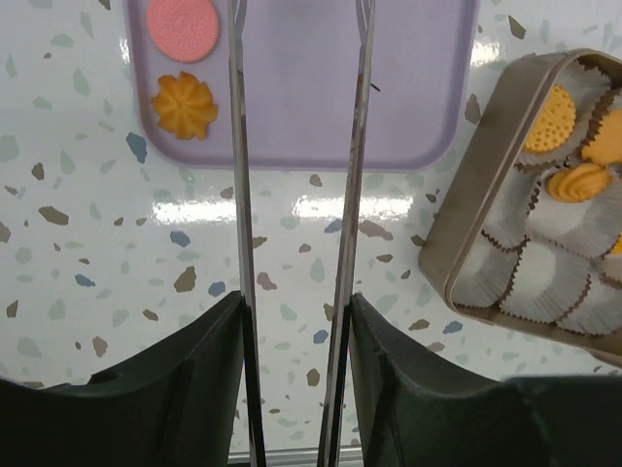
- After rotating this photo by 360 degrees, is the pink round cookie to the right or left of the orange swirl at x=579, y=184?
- Left
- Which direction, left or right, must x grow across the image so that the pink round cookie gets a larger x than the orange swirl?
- Left
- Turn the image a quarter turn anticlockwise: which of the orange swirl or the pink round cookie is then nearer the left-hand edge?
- The pink round cookie
